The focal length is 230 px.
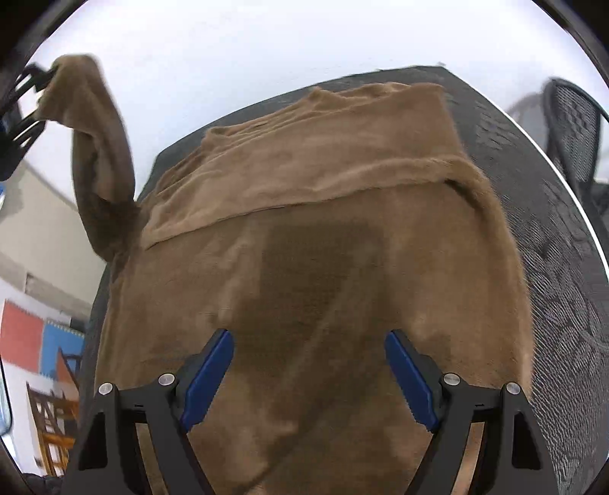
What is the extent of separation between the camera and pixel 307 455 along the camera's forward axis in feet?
0.37

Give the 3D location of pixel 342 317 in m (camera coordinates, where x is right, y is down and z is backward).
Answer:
(0.023, 0.037, -0.151)

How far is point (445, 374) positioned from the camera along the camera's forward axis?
6.5 centimetres

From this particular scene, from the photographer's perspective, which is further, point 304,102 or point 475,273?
point 304,102

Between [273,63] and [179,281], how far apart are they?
0.50 meters

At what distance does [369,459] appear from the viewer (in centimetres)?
10.0

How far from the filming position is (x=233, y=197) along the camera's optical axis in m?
0.24

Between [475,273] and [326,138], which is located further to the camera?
[326,138]

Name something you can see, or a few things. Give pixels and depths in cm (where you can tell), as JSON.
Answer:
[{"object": "black mesh chair", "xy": [571, 125]}, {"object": "wooden chair", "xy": [52, 422]}, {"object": "raised sleeve", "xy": [98, 144]}, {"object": "dark patterned table", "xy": [563, 236]}, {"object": "brown fleece sweater", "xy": [323, 236], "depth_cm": 18.6}]

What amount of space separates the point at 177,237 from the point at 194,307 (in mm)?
110

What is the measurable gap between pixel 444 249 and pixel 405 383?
0.357 feet

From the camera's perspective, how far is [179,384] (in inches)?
2.55

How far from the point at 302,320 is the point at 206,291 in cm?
10.1

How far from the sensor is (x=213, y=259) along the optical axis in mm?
219

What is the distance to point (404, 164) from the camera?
185mm

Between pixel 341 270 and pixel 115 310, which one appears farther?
pixel 115 310

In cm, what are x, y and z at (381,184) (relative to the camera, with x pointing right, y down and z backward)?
(6.4, -6.8, -19.0)

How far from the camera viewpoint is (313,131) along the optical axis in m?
0.26
